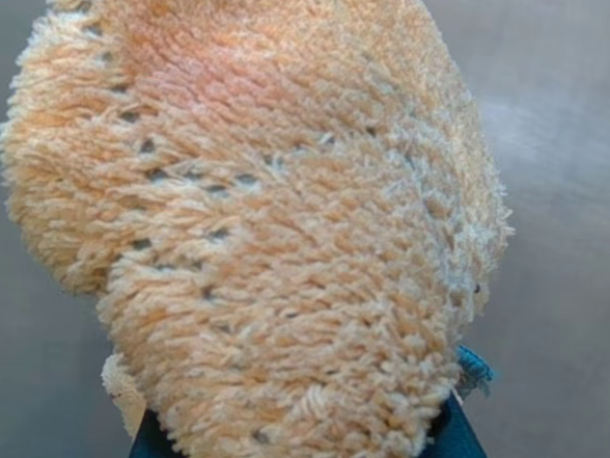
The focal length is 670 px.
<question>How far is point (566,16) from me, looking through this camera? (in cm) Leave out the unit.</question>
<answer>18.6</answer>
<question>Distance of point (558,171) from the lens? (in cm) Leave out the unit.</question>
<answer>19.5</answer>
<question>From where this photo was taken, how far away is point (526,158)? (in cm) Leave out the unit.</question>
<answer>19.4</answer>
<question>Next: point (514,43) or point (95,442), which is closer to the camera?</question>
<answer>point (514,43)</answer>
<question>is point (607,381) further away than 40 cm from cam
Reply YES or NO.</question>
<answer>NO</answer>
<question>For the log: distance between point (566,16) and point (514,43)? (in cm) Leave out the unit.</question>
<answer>1.4</answer>
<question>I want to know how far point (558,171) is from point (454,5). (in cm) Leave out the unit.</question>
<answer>5.4</answer>
